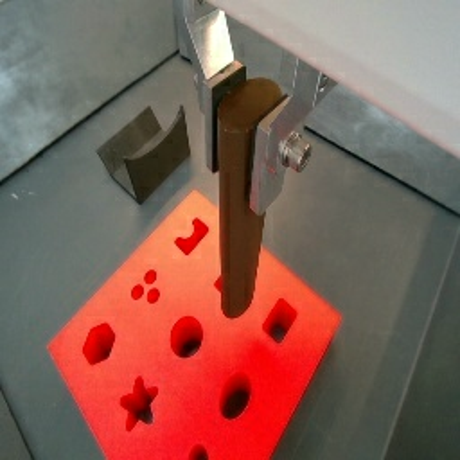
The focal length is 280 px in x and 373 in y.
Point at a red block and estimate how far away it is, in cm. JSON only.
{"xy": [151, 363], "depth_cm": 29.0}
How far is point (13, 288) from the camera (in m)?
0.402
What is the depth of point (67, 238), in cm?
43.9
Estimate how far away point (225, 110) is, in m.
0.119
